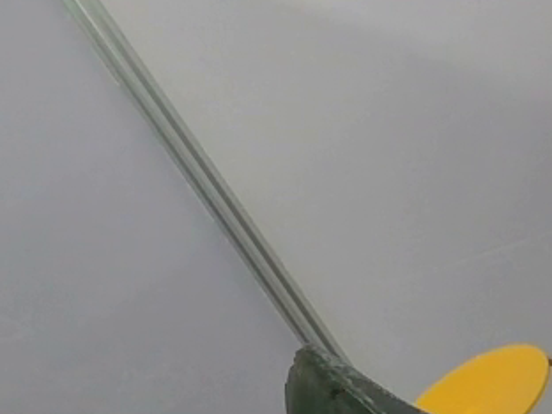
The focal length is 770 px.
So how far away from us is the spot at pixel x=43, y=229 in this picture? (in cm)
=> Approx. 88.4 cm.
Could you check which is nearer to the camera, the spot at pixel x=471, y=130 or the spot at pixel x=276, y=260?
=> The spot at pixel x=471, y=130.
Along the camera's viewing axis, how much farther is the spot at pixel x=282, y=322 than the spot at pixel x=529, y=324? (in cm)
=> Approx. 19.0 cm.
In this picture, how far from the camera is the spot at pixel x=326, y=199? (in cm)
=> Approx. 93.9 cm.
